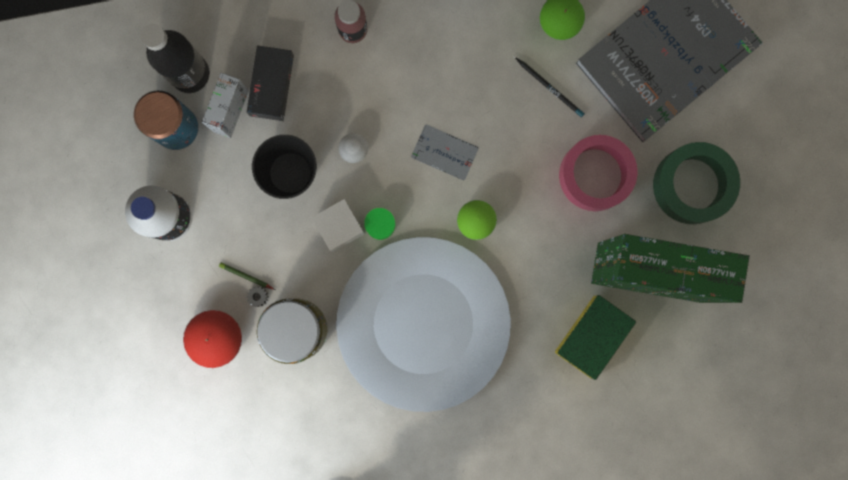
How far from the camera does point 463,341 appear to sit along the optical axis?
1619mm

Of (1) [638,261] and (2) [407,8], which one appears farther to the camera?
(2) [407,8]

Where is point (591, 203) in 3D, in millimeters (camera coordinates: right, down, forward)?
(237, -52, 1587)

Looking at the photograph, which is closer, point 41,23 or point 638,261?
point 638,261

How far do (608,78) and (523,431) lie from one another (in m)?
0.523

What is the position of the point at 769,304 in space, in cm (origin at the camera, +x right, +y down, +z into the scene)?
(50.1, 9.4, 162.9)

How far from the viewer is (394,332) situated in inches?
63.72

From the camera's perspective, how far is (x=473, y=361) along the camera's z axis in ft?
5.287

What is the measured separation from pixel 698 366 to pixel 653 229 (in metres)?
0.208

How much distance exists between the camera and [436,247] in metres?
1.616

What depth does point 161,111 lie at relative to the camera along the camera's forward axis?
1515 millimetres

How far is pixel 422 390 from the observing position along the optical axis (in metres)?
1.608

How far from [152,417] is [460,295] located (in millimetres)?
476

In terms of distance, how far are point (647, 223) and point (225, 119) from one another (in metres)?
0.622

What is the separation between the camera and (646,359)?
1.623m

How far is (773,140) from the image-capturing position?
5.389 feet
